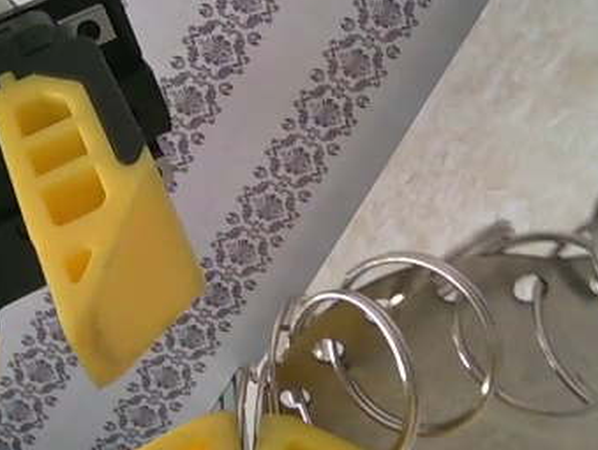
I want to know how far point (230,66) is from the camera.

roughly 70.7 centimetres

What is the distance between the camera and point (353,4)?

roughly 70.6 centimetres

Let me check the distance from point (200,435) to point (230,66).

roughly 65.3 centimetres

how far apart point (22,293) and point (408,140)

roughly 55.0 centimetres

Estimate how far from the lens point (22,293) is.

roughly 18.4 centimetres

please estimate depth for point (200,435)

roughly 8.5 centimetres

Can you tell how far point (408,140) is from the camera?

roughly 69.2 centimetres

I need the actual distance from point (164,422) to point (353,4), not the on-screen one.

roughly 52.4 centimetres

